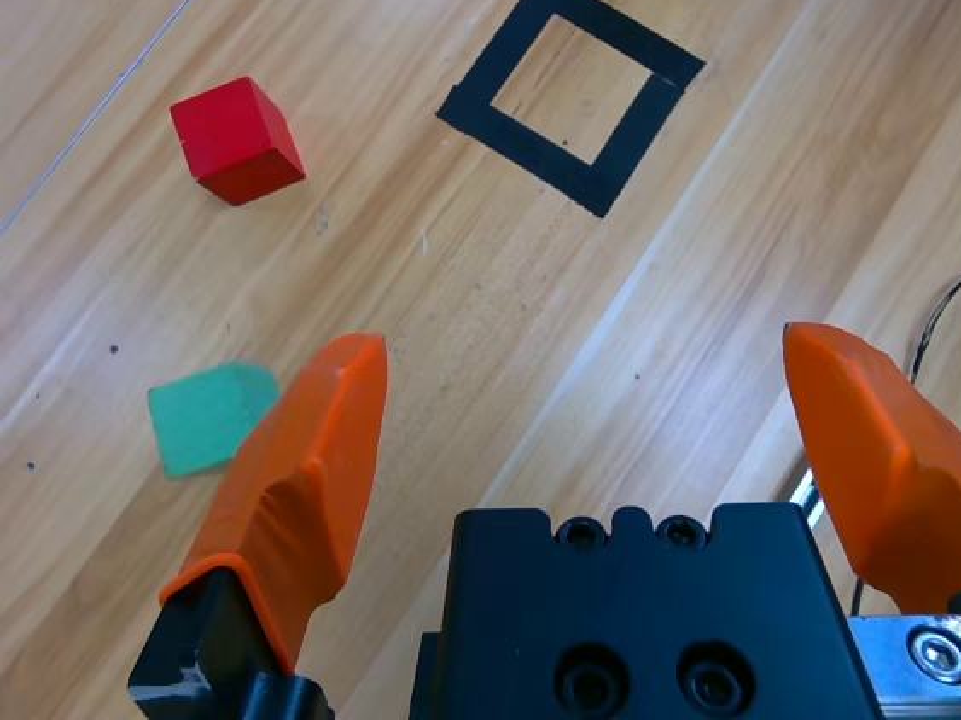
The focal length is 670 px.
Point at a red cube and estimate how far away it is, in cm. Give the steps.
Pixel: (241, 152)
Edge pixels: (215, 89), (258, 197)
Size in the image = sqrt((258 - 215)^2 + (197 - 89)^2) = 116 px
Physical size: about 5.3 cm
Distance from the camera = focal length * physical size / size in the image = 670 * 5.3 / 116 = 30.6 cm
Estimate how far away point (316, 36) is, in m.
0.357
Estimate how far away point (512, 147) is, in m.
0.345
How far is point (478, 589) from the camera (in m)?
0.070
